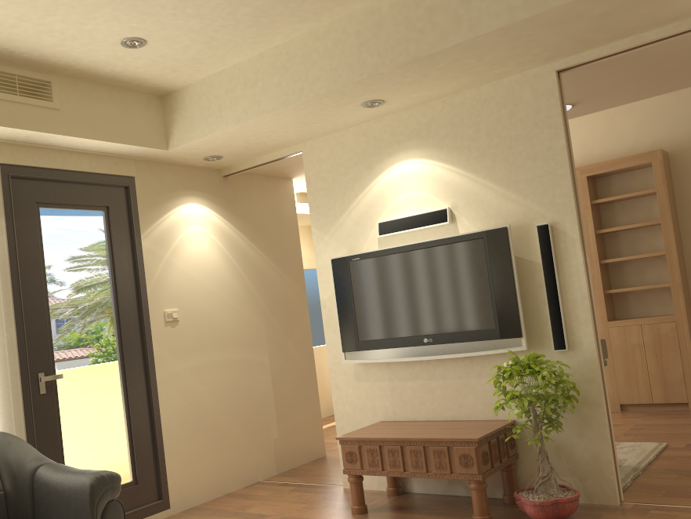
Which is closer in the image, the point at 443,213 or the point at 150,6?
the point at 150,6

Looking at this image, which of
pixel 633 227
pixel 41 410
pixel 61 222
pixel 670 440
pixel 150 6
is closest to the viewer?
pixel 150 6

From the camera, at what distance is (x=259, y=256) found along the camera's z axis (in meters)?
6.07

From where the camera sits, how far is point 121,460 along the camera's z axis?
473 cm

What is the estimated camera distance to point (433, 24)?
374cm

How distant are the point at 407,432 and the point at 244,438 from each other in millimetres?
1792

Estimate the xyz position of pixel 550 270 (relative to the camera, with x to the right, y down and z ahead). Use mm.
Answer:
(1215, 63, 4134)

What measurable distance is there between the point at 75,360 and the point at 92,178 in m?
1.26

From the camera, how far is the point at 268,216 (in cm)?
623

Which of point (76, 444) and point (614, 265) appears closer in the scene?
point (76, 444)

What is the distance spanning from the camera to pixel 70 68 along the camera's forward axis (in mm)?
4338

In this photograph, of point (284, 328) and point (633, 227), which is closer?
point (284, 328)

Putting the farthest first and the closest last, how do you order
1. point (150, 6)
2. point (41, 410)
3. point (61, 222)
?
point (61, 222) → point (41, 410) → point (150, 6)

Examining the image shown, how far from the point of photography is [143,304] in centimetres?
501

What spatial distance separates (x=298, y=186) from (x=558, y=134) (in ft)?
11.0

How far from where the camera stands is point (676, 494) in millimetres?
4029

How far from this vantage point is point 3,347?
13.5 ft

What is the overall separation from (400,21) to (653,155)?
378 centimetres

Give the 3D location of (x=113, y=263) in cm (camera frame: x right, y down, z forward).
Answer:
(-164, 3, 490)

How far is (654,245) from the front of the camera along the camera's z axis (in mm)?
6864

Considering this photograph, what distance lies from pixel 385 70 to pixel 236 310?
2601 mm

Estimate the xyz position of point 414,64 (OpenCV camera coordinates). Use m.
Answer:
(0.39, -1.08, 3.89)

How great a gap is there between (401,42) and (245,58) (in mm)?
1181
